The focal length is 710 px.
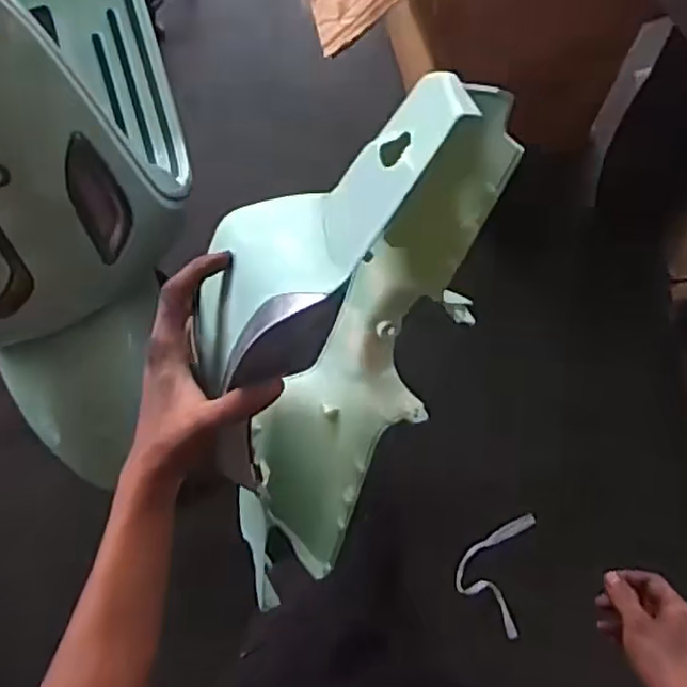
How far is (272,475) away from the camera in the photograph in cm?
64.7

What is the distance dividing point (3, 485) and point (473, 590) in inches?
36.63

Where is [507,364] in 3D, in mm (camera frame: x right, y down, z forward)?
(364, 46, 1586)

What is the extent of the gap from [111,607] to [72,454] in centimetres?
65.8

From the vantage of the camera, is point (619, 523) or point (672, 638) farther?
point (619, 523)

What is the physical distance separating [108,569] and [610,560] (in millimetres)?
1305

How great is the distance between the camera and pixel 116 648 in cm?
45.2

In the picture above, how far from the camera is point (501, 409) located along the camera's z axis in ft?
5.230

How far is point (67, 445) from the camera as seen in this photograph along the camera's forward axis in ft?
3.470

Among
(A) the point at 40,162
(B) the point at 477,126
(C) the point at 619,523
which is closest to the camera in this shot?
(B) the point at 477,126

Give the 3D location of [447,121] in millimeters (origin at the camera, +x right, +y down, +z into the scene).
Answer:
(54, -116, 373)

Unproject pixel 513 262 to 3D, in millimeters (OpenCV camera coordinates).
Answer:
(363, -172, 1520)

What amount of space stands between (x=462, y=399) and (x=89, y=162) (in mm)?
805

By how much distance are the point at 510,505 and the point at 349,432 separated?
1.071 m

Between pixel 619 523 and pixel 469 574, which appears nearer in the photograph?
pixel 469 574

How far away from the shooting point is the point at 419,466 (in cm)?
130.4

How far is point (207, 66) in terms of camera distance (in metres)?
1.662

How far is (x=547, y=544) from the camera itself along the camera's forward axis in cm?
155.6

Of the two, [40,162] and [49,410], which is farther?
[49,410]

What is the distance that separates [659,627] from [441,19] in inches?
26.82

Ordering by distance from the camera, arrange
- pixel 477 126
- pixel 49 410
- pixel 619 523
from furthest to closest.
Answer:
pixel 619 523 > pixel 49 410 > pixel 477 126

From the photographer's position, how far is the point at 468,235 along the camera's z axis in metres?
0.474

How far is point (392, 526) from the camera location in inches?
50.30
